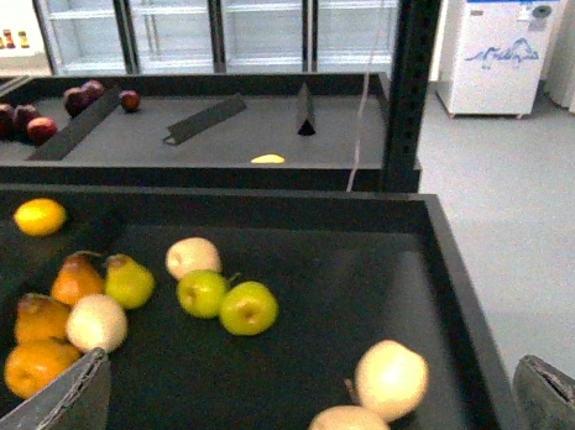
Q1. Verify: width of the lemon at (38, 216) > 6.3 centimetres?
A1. Yes.

